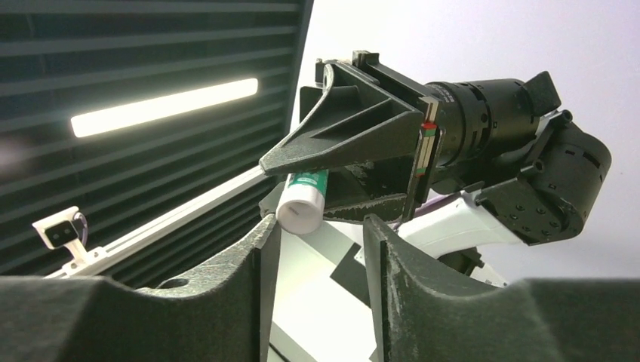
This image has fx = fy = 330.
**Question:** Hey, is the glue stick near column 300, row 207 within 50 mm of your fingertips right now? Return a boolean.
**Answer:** true

